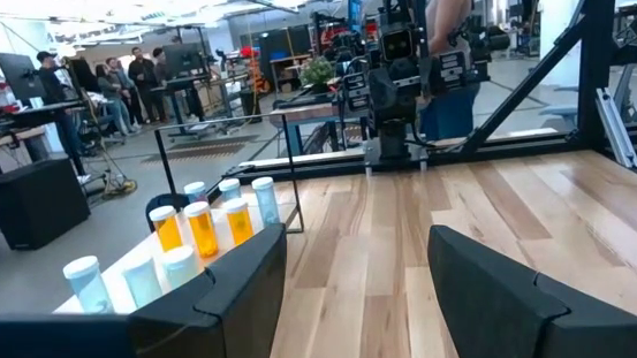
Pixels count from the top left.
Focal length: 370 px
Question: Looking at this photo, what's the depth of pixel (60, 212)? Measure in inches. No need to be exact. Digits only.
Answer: 120

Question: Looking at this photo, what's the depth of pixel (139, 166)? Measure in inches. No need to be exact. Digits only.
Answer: 184

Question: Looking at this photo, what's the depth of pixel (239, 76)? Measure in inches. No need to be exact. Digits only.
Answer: 184

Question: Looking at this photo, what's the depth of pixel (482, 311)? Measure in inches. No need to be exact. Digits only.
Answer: 3

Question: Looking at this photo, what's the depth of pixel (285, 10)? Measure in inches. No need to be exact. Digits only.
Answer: 176

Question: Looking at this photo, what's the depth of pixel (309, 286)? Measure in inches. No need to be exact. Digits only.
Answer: 17

